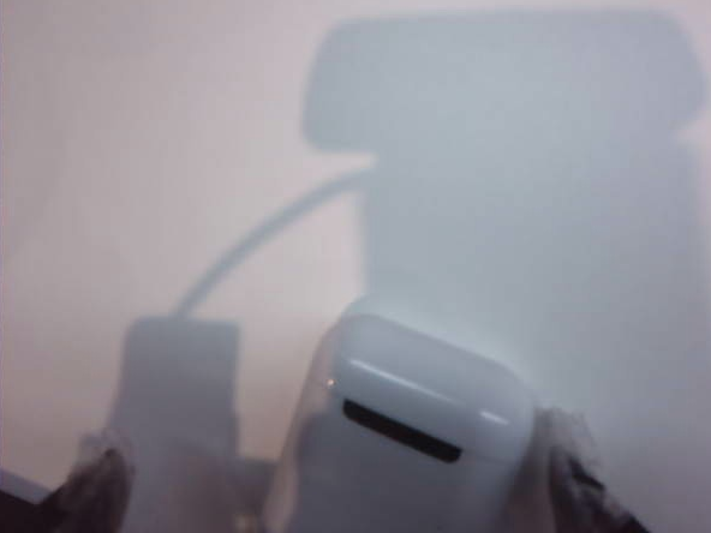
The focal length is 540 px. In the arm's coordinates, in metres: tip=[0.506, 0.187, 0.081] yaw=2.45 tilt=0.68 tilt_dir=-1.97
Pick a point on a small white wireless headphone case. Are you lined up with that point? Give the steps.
Small white wireless headphone case: at (410, 438)
Where the gripper would land if it went straight down: (349, 443)
Error right in the picture ≈ 0.012 m
Error up in the picture ≈ 0.002 m
Picture right, in the arm's axes = (cos(yaw), sin(yaw)) = (cos(2.45), sin(2.45)) = (-0.770, 0.638)
Picture up, in the arm's axes = (-sin(yaw), cos(yaw)) = (-0.638, -0.770)
Move = error right * picture right + error up * picture up = 0.012 * (-0.770, 0.638) + 0.002 * (-0.638, -0.770) = (-0.011, 0.006) m
Goal = tip + move = (0.506, 0.187) + (-0.011, 0.006) = (0.495, 0.193) m
Distance to move = sqrt((-0.011)^2 + 0.006^2) = 0.013 m
Lined up (within 0.02 m)? 0.013 < 0.02, so yes
